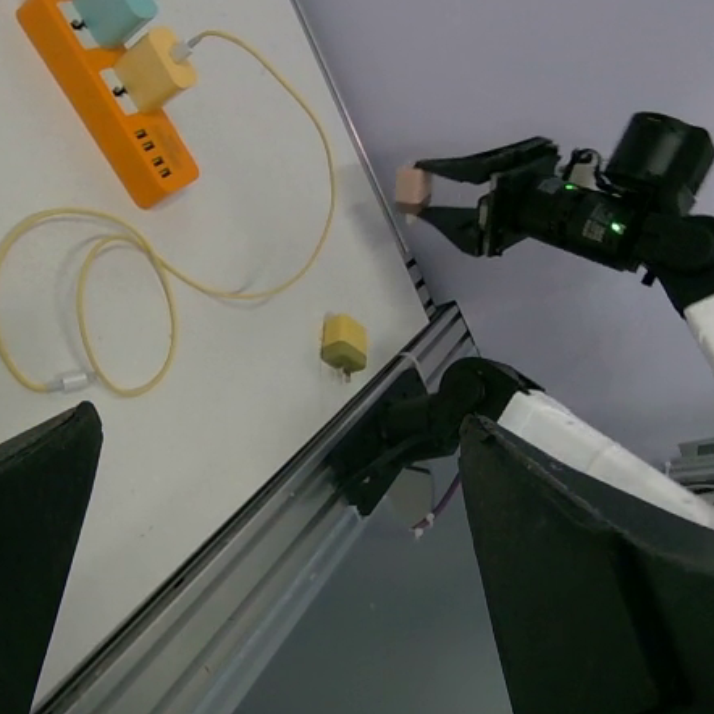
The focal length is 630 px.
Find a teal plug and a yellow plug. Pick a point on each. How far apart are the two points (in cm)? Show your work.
Teal plug: at (113, 2), depth ~ 41.8 cm
Yellow plug: at (155, 71), depth ~ 43.3 cm
Difference in the image plane ~ 4.7 cm
Depth difference = 43.3 - 41.8 = 1.5 cm
Straight-line distance = sqrt(difference in the image plane**2 + depth difference**2) = sqrt(4.7**2 + 1.5**2) = 4.9 cm
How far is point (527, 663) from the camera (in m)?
0.103
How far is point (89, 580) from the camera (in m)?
0.373
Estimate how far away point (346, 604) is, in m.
0.539
